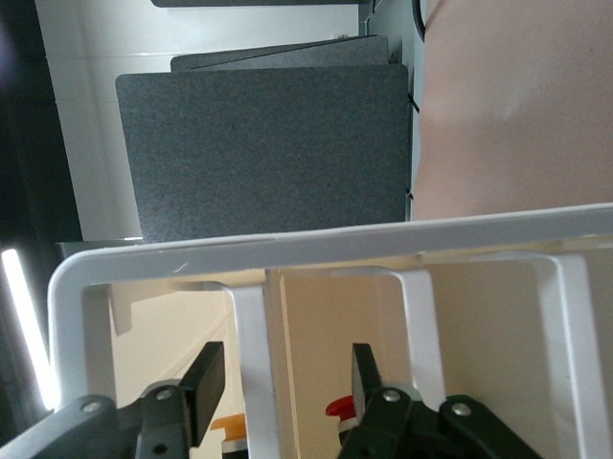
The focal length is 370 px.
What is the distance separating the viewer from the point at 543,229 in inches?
5.66

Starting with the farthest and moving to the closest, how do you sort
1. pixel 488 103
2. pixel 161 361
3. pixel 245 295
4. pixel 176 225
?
pixel 176 225 > pixel 488 103 > pixel 161 361 > pixel 245 295

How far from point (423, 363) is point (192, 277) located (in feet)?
0.316

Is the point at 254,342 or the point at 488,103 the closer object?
the point at 254,342

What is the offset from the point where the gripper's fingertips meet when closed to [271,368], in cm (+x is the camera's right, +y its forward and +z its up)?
(-0.4, -2.4, 1.1)

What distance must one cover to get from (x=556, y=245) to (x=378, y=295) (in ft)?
0.256

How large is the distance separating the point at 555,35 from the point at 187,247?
0.306m

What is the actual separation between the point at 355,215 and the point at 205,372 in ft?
8.550

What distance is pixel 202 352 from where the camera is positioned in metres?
0.147

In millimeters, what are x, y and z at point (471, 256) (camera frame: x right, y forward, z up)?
(69, 158, -10)

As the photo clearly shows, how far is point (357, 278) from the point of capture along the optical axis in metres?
0.193

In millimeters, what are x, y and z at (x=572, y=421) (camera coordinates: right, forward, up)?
(113, 159, -81)

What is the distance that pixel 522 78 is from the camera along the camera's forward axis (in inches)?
12.28

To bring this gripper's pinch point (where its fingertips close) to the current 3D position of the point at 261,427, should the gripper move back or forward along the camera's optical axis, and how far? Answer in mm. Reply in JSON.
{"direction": "back", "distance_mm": 25}

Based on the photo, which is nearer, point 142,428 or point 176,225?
point 142,428

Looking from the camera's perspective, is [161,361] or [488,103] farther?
[488,103]

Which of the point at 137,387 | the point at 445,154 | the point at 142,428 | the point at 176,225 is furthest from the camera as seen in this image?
the point at 176,225

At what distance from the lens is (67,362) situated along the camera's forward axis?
5.18 inches

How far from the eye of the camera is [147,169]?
248.6 centimetres

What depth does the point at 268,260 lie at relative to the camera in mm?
137

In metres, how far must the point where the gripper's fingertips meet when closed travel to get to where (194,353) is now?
0.115

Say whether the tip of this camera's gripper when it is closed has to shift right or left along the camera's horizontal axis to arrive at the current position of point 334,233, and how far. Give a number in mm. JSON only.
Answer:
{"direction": "right", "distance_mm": 20}

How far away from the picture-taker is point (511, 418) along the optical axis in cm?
21.3

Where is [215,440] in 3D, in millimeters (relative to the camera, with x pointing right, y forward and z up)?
(-56, 219, -123)

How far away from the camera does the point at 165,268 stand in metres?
0.135

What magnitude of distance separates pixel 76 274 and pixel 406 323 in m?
0.126

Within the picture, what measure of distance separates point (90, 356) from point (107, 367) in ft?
0.038
